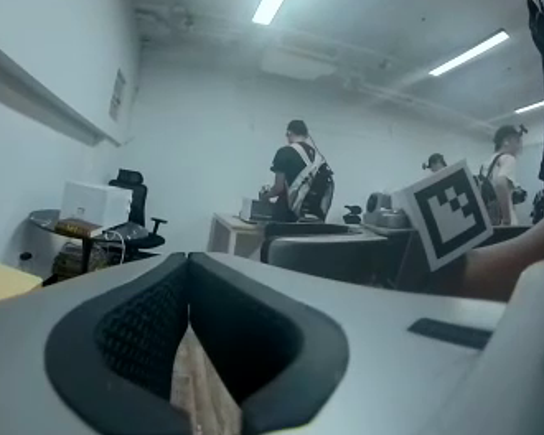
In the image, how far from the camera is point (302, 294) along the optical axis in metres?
0.090

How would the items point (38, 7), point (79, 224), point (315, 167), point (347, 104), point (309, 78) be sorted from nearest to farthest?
point (38, 7) < point (79, 224) < point (315, 167) < point (309, 78) < point (347, 104)

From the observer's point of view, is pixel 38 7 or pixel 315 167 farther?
pixel 315 167

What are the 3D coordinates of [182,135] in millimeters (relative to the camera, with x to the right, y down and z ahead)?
(-1229, -1123, 3219)

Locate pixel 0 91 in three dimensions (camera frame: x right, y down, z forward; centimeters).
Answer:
(-125.3, -51.8, 60.1)

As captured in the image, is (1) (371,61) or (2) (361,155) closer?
(1) (371,61)

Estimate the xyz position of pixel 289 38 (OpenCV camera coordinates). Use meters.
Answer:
(0.395, -2.345, 2.905)

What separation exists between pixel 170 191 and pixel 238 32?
7.985 ft

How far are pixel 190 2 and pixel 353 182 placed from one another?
3.686m

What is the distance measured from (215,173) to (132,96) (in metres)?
1.676

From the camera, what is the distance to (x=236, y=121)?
3.491 metres

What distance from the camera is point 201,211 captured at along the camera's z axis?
11.508ft

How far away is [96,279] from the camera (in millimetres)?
79

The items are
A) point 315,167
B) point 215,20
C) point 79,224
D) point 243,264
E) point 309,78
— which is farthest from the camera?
point 309,78

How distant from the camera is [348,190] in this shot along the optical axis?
4355 millimetres

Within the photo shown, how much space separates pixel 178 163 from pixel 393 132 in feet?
12.839

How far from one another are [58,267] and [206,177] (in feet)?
7.393

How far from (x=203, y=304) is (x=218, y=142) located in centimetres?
357.8

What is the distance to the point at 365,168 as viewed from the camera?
4.433 m

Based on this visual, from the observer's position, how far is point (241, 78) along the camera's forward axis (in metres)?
3.417

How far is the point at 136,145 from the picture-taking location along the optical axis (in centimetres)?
298.4

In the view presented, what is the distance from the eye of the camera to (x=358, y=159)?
4.360 metres

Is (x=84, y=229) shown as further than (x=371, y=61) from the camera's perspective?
No
